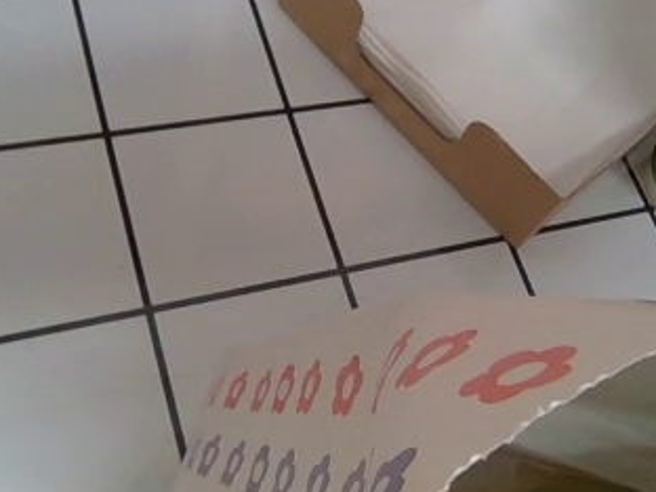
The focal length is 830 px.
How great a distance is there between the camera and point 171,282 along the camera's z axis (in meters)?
0.407

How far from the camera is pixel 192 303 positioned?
0.405 metres

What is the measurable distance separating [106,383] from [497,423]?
0.314 metres

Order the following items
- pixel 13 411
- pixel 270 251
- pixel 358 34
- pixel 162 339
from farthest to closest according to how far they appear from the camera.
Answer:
pixel 358 34 > pixel 270 251 > pixel 162 339 > pixel 13 411

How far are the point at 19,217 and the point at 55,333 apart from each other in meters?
0.062

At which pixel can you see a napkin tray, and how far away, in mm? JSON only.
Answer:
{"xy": [528, 15], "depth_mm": 478}

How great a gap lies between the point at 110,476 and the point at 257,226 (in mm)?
142

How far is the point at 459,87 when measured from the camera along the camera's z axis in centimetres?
44.6

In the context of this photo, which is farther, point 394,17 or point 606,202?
point 606,202

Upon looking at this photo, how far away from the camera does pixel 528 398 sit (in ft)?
0.305

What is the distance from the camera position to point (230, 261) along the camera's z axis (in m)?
0.419

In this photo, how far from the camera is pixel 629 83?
1.546 ft

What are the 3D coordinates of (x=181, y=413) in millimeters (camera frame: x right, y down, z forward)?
(-66, 76, 380)

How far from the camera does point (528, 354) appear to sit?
103mm

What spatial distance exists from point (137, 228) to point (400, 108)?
0.158 m

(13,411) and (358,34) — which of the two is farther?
(358,34)

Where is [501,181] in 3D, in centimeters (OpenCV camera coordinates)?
(9.1, -3.4, 43.5)

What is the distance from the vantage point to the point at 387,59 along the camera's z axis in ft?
1.476
